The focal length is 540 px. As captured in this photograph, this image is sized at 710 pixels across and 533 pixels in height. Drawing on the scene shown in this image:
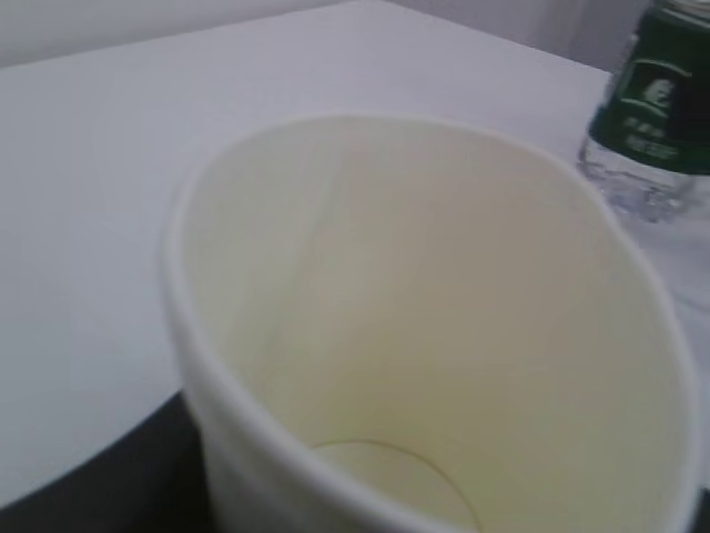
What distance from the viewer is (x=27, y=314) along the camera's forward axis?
0.720 feet

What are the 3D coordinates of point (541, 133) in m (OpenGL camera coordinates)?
(0.152, 0.093, -0.446)

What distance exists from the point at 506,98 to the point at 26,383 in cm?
43.9

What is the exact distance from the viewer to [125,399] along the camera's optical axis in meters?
0.195

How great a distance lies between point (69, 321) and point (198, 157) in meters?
0.145

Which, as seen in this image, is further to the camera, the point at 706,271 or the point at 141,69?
the point at 141,69

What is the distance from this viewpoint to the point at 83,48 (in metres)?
0.439

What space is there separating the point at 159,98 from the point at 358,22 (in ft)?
0.997

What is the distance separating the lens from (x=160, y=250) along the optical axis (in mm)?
261

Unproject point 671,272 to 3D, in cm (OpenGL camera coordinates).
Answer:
(17.1, -1.3, -29.7)

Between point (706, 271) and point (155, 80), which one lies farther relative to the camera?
point (155, 80)

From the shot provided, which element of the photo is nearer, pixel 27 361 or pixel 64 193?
pixel 27 361

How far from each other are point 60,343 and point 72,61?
11.45 inches

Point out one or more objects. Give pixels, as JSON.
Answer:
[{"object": "cup", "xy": [444, 322]}]

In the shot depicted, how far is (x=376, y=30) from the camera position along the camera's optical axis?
60.2cm

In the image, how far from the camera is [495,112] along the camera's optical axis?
0.468 m

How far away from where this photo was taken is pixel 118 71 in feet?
1.364

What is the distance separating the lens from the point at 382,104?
1.454 feet
